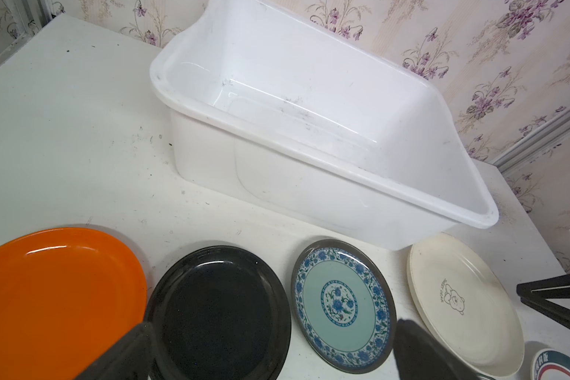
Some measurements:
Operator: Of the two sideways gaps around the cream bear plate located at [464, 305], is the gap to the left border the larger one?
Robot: Yes.
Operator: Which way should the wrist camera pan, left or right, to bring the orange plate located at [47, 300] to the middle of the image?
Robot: Left.
